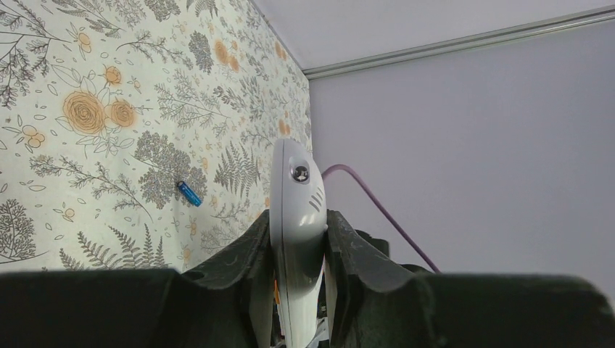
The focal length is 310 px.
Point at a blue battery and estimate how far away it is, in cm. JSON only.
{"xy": [191, 196], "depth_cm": 40.4}
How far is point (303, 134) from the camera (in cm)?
92.2
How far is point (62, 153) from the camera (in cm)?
26.4
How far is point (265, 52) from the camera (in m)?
0.712
